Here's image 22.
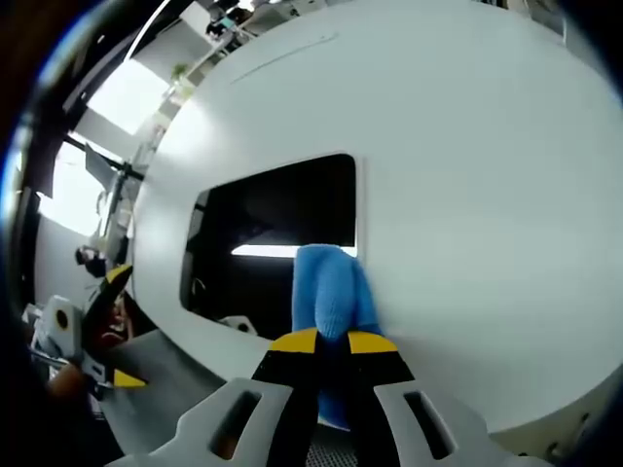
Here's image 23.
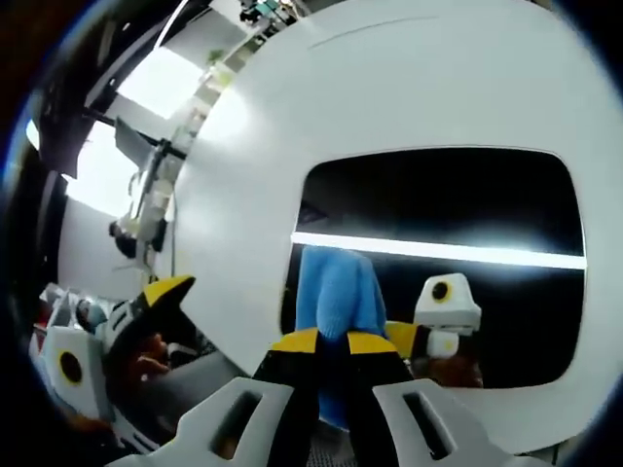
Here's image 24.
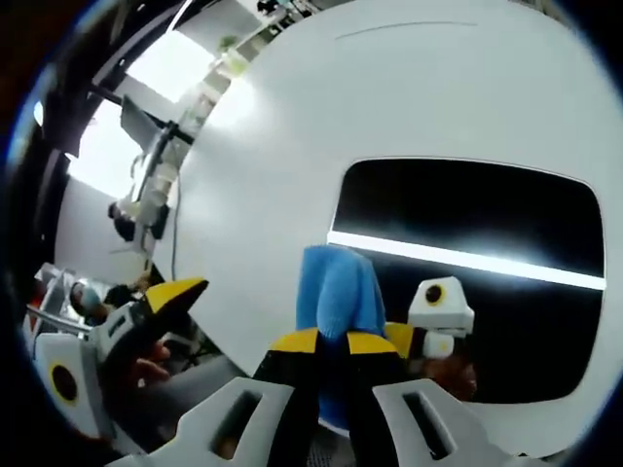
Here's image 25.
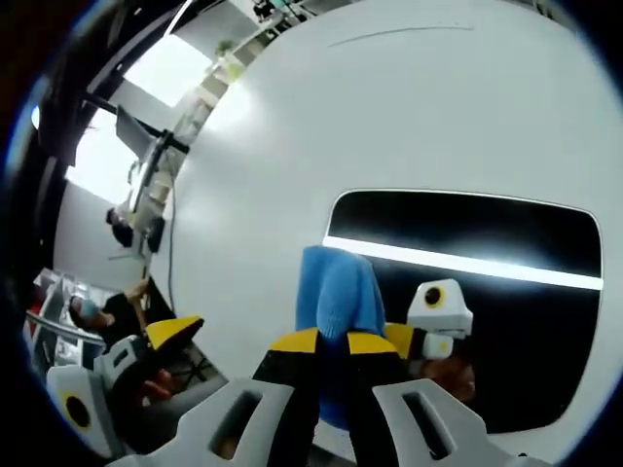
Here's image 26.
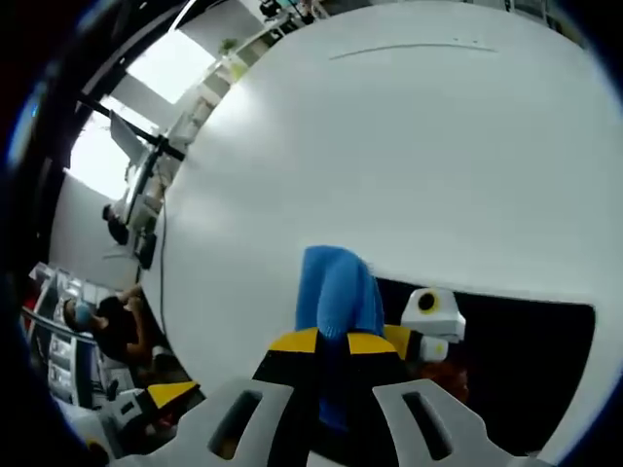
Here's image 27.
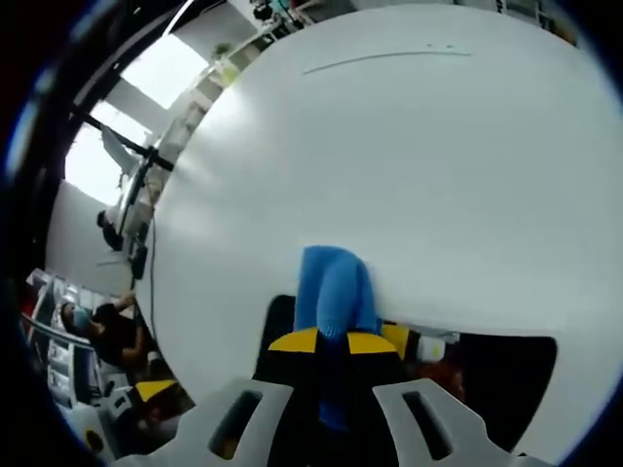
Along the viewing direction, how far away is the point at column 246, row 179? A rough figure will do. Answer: It's about 0.25 m away.
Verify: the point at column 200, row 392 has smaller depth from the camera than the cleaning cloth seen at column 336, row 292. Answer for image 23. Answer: No
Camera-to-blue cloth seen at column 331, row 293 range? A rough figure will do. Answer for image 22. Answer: Estimated at 0.11 m.
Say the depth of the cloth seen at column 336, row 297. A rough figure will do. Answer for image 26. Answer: The camera is 0.11 m from the cloth seen at column 336, row 297.
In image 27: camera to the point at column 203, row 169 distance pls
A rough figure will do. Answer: Depth: 0.34 m.
